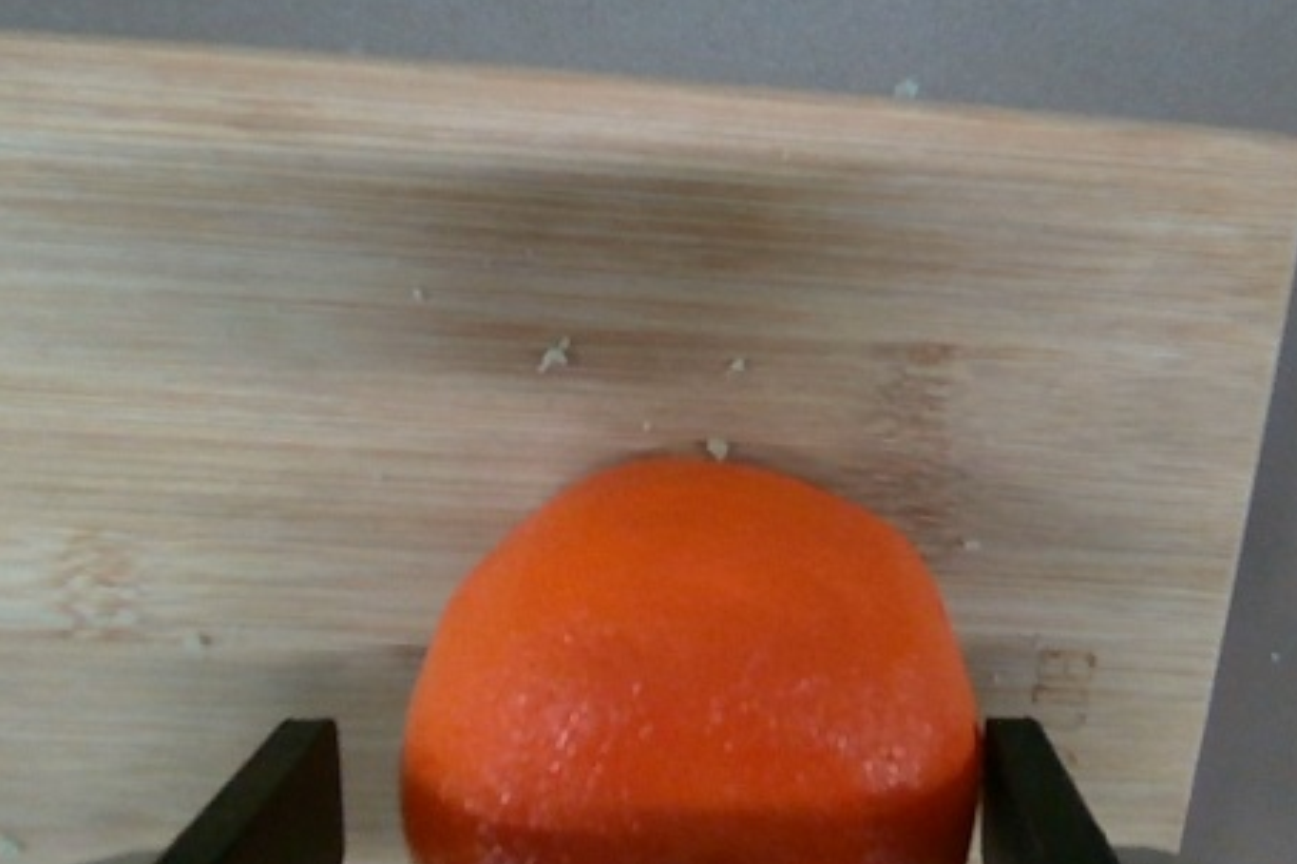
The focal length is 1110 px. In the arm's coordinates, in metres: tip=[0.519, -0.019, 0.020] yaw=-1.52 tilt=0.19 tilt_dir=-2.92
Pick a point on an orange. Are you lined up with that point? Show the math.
Orange: pixel (691, 731)
Going straight down, the gripper lands at: (666, 687)
Offset right in the picture ≈ 0.004 m
Offset up in the picture ≈ 0.029 m (as if seen from straight overhead; perspective puts the point's pixel below the landing spot)
Picture right, in the arm's axes = (cos(yaw), sin(yaw)) = (cos(-1.52), sin(-1.52)) = (0.051, -0.999)
Picture up, in the arm's axes = (-sin(yaw), cos(yaw)) = (0.999, 0.051)
Move = offset right · picture right + offset up · picture up = 0.004 · (0.051, -0.999) + 0.029 · (0.999, 0.051) = (0.029, -0.003) m
New position = tip + move = (0.519, -0.019) + (0.029, -0.003) = (0.548, -0.022) m
Distance to move = √(0.029² + (-0.003)²) = 0.029 m
Lined up (within 0.02 m)? 0.029 ≥ 0.02, so no
